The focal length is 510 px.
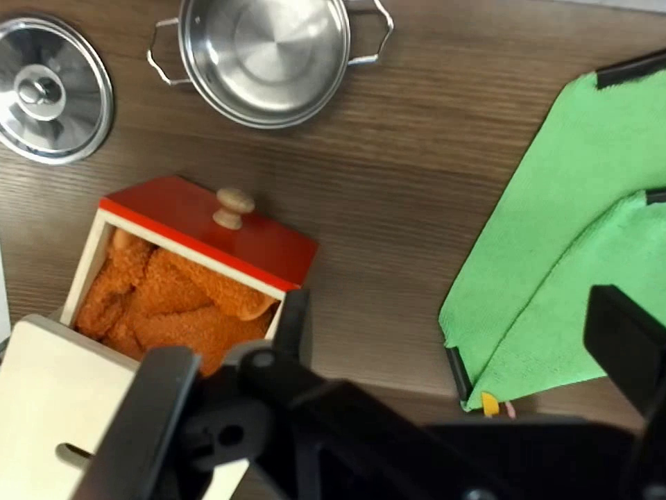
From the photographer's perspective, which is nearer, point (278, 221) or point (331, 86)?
point (331, 86)

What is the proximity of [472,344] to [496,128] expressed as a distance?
161 millimetres

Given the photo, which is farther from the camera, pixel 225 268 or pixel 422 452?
pixel 225 268

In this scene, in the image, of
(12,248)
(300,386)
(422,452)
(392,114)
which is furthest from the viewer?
(12,248)

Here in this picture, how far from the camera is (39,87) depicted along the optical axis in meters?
0.371

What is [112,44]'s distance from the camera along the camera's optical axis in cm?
35.5

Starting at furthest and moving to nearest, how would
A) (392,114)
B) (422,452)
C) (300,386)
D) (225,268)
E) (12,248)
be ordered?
(12,248) → (392,114) → (225,268) → (300,386) → (422,452)

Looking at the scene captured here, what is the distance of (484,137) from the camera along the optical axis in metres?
0.332

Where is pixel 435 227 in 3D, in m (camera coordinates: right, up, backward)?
(0.073, 0.016, -0.358)

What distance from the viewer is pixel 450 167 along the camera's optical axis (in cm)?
34.3

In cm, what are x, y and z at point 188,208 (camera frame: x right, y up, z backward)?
(-9.2, 2.6, -33.1)

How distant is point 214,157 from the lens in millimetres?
369

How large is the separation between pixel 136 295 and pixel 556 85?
299mm

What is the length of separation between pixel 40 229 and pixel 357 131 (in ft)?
0.853

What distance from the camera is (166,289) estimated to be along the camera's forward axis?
1.094ft

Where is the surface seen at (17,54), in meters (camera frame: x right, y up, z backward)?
(-0.216, 0.134, -0.366)

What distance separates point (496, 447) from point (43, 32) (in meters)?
0.395

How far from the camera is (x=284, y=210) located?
373 millimetres

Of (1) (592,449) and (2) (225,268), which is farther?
(2) (225,268)

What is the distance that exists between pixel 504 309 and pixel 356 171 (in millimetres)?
147

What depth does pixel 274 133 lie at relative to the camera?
1.167 ft

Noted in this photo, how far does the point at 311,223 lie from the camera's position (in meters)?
0.373

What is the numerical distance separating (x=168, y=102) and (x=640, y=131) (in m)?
0.314
